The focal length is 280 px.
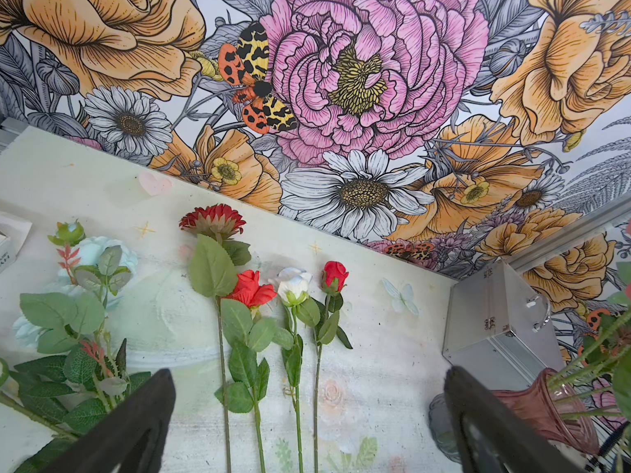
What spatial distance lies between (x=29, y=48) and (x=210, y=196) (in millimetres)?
301

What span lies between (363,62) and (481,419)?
438 millimetres

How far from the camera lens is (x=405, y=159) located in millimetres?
544

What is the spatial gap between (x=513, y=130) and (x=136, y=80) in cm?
64.5

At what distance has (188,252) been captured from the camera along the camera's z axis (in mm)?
455

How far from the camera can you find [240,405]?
370 mm

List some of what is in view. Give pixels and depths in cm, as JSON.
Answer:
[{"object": "pale blue spray", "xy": [94, 255], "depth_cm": 32.2}, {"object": "silver case", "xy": [494, 323], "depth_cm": 58.8}]

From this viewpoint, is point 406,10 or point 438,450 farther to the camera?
point 438,450

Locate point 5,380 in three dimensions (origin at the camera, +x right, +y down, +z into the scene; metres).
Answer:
(-0.305, 0.133, 0.272)

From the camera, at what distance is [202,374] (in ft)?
1.229

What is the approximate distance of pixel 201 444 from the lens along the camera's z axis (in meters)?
0.331

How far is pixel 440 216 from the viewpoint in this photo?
0.678 meters

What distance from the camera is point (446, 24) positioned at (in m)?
0.377

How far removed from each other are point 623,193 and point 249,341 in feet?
2.934

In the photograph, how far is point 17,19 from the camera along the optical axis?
0.341m

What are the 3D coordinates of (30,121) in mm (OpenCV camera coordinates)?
(-461, -175, 438)

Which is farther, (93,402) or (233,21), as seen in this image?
(233,21)

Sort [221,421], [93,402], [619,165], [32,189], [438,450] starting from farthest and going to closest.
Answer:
[619,165] → [438,450] → [32,189] → [221,421] → [93,402]
